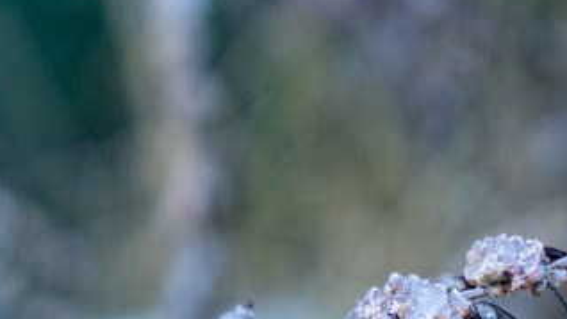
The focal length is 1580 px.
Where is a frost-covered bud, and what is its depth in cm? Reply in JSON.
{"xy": [410, 312], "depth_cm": 19.6}
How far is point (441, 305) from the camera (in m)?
0.19
